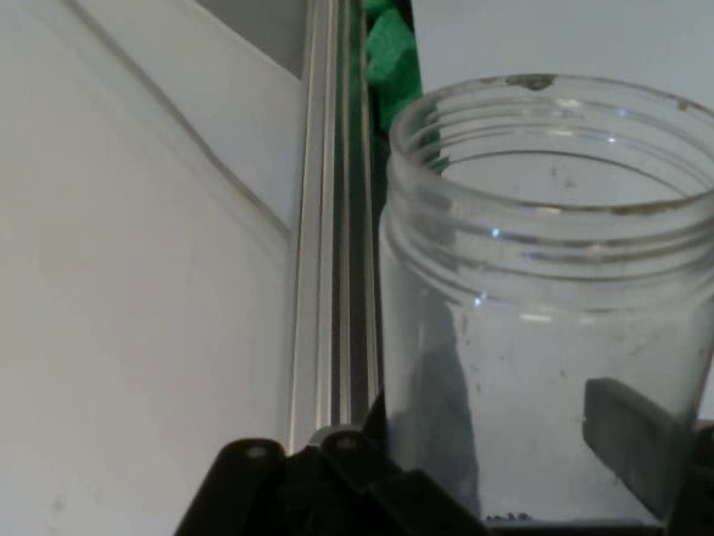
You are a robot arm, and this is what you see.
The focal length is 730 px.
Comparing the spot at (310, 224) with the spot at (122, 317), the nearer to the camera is the spot at (122, 317).
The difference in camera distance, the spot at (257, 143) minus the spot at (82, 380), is 27.1 cm.
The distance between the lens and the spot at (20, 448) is 45.1 cm.
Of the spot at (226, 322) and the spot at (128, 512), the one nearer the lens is the spot at (128, 512).
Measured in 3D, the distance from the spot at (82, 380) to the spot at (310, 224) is 25.3 cm.
